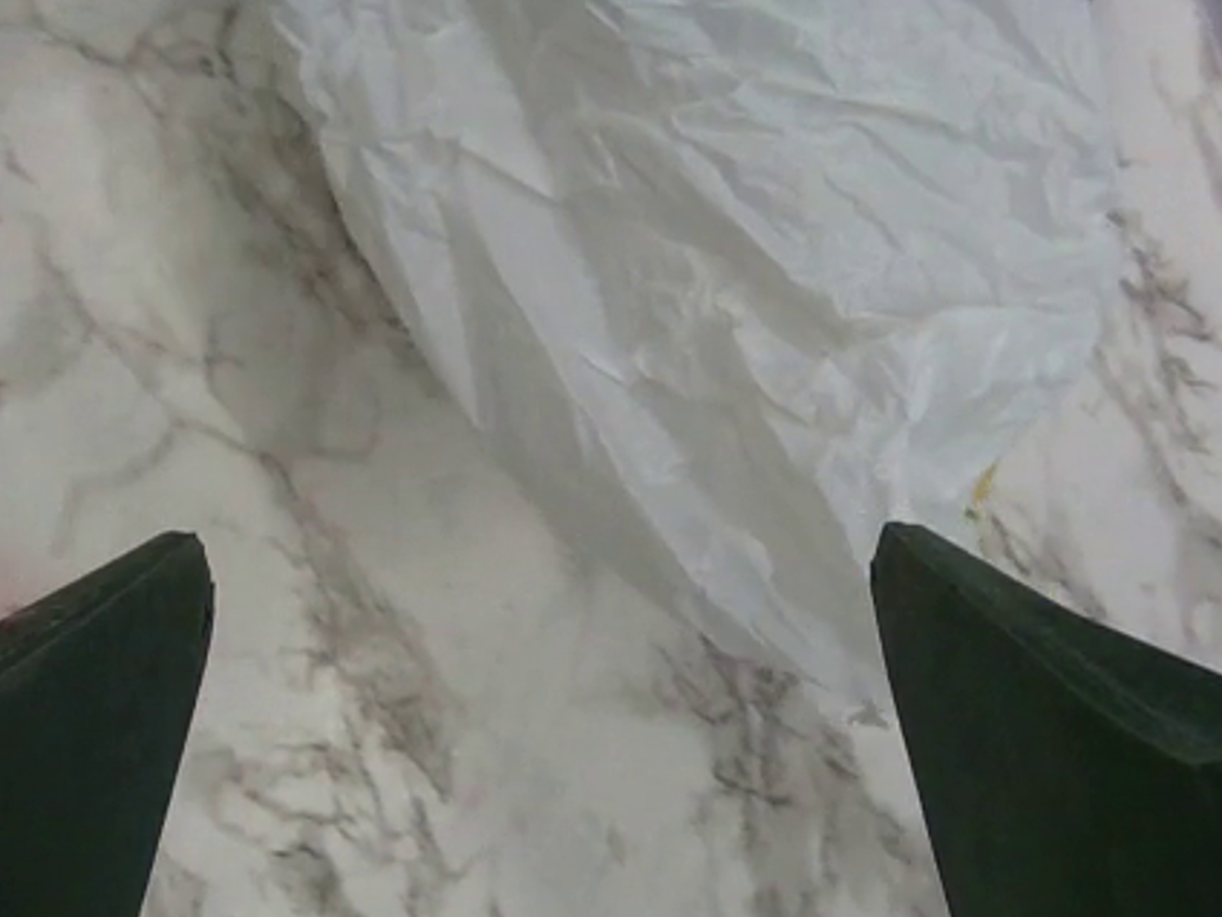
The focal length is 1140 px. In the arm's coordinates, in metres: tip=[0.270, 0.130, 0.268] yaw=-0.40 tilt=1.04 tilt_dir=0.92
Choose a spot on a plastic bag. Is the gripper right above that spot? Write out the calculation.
Plastic bag: pixel (681, 10)
Going straight down, the gripper lands at: (278, 545)
Gap right in the image: about 0.036 m
Gap up in the image: about 0.092 m
Image right, in the arm's axes = (cos(yaw), sin(yaw)) = (cos(-0.40), sin(-0.40)) = (0.921, -0.389)
Image up, in the arm's axes = (-sin(yaw), cos(yaw)) = (0.389, 0.921)
Move = gap right * image right + gap up * image up = 0.036 * (0.921, -0.389) + 0.092 * (0.389, 0.921) = (0.069, 0.071) m
Goal = tip + move = (0.270, 0.130) + (0.069, 0.071) = (0.339, 0.201) m
Distance to move = sqrt(0.069^2 + 0.071^2) = 0.099 m
Lined up (within 0.02 m)? 0.099 >= 0.02, so no
